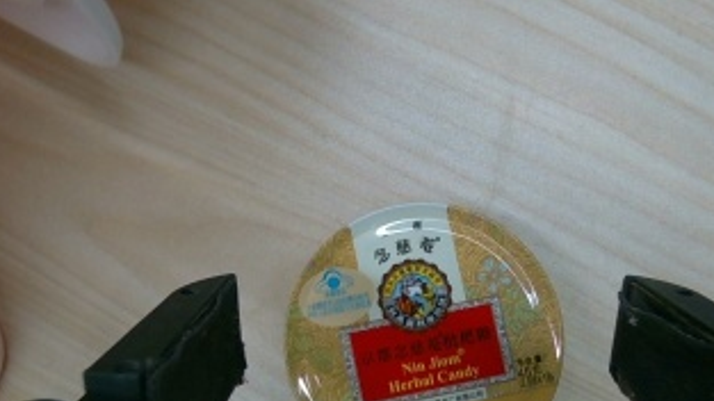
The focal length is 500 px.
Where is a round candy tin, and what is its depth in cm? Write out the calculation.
Pixel: (425, 322)
Edges: (286, 341), (562, 341)
Span in the image = 562 - 286 = 276 px
Actual span: about 6.9 cm
Distance = focal length * actual span / span in the image = 500 * 6.9 / 276 = 12.5 cm
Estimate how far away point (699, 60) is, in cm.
15.0
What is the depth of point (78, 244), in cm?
14.9
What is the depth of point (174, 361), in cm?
6.8
